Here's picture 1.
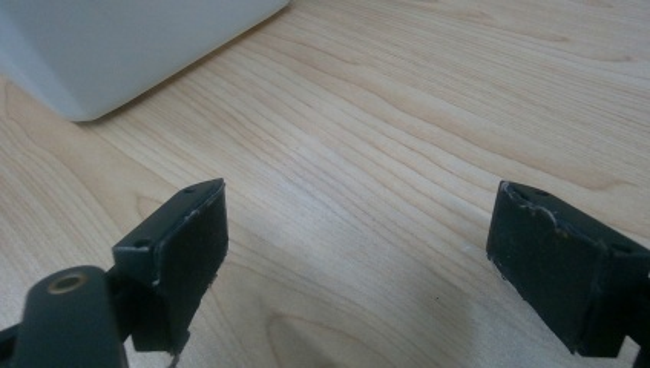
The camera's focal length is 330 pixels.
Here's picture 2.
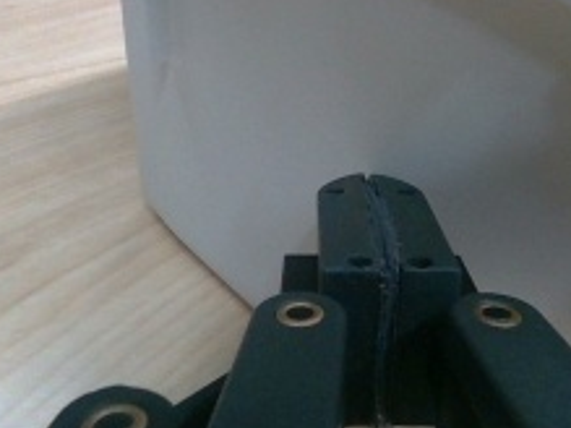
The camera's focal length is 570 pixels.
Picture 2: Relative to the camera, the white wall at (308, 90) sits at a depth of 106 millimeters.
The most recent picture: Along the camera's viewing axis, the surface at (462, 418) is 73 millimeters out.
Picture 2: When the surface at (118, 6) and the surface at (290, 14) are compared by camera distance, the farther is the surface at (118, 6).
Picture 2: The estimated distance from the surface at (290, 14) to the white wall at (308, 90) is 14 millimeters.
